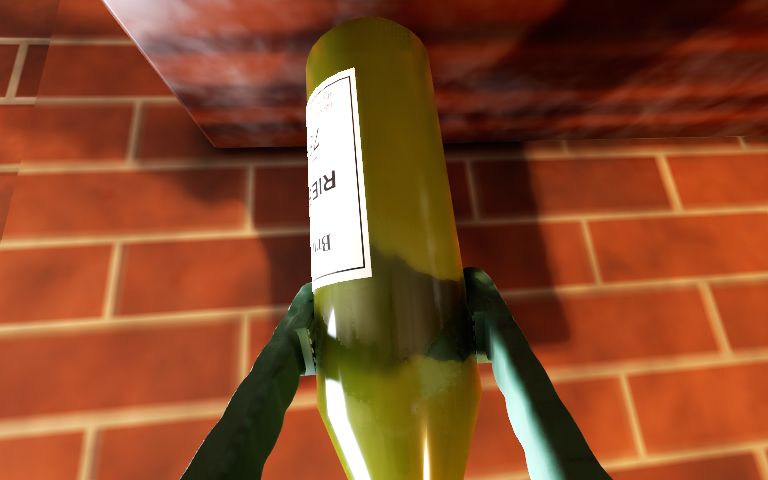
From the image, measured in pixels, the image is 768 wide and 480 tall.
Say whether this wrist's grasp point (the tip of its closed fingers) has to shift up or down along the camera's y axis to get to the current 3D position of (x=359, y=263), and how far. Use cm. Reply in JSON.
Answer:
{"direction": "up", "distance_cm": 2.5}

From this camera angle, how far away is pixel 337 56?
0.519ft

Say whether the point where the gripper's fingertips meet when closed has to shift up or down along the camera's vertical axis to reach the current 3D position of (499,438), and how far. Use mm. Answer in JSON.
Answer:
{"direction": "down", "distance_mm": 138}

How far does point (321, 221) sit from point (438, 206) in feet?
0.173

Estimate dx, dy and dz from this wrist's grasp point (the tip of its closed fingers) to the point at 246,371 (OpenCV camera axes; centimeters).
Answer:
(-12.4, 7.9, 10.5)

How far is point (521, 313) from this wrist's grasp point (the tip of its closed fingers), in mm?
192

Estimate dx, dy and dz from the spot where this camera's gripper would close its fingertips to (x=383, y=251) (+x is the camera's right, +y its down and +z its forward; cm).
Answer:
(-0.5, -3.0, -4.5)

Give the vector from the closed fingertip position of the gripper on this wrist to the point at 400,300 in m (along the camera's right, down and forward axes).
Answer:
(0.001, -0.011, -0.050)

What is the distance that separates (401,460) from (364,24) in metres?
0.191

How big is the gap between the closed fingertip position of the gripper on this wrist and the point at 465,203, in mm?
197

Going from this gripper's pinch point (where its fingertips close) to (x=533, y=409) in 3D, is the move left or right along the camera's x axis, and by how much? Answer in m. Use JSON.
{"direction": "right", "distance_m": 0.034}

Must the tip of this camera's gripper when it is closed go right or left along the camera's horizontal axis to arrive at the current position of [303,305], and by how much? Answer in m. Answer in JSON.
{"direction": "left", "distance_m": 0.045}

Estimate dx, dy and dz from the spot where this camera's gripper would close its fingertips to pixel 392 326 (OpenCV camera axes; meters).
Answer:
(-0.002, -0.002, -0.053)

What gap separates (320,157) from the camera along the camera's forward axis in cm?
15.2

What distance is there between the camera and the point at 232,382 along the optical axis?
0.275m

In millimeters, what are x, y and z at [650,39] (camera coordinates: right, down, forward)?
(192, -145, 233)

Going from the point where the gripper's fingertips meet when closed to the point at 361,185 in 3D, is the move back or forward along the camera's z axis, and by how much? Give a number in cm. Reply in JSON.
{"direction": "back", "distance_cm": 3.7}

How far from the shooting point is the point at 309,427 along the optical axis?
0.271 m

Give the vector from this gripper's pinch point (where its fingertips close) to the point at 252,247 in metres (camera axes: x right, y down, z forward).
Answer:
(-0.131, -0.027, 0.134)

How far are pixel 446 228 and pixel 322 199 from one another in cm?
5.7
